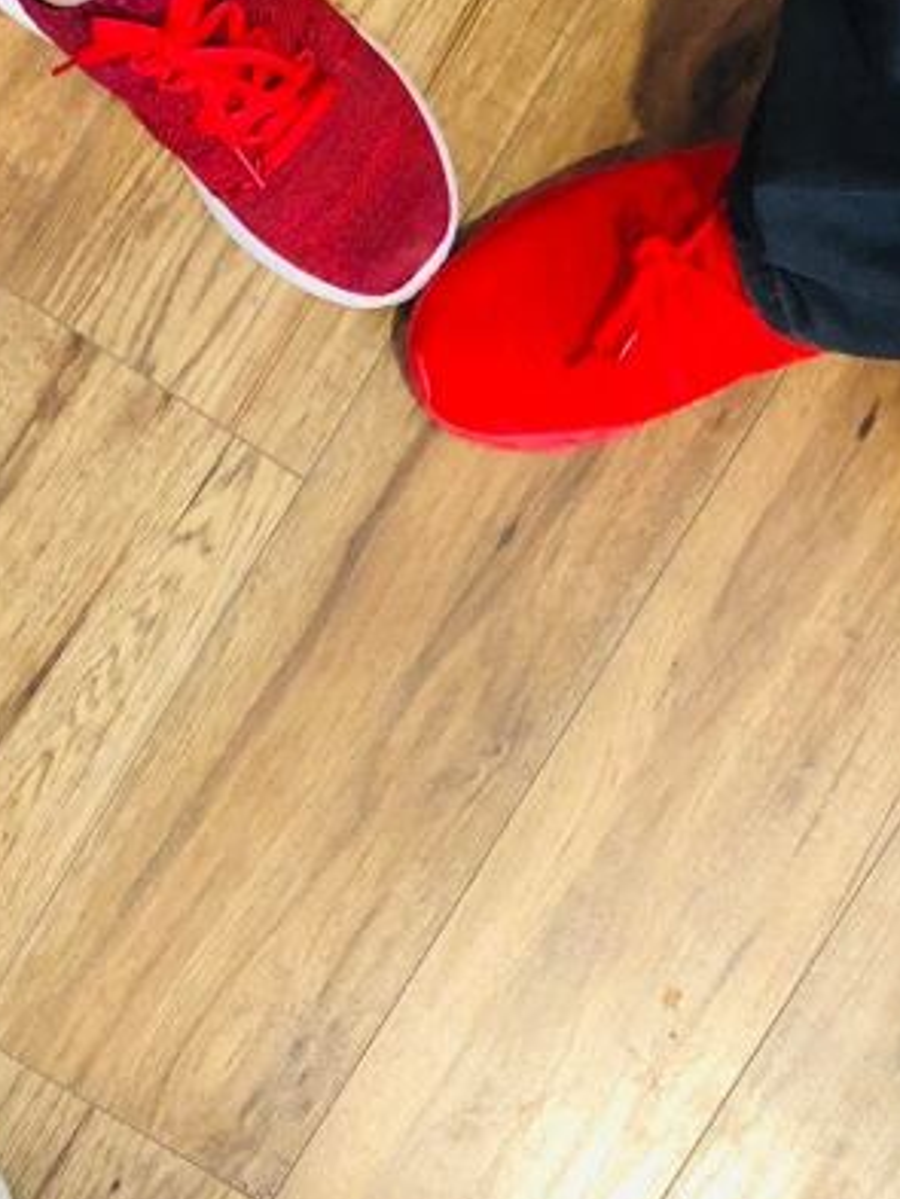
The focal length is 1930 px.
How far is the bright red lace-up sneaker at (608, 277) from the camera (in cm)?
96.8
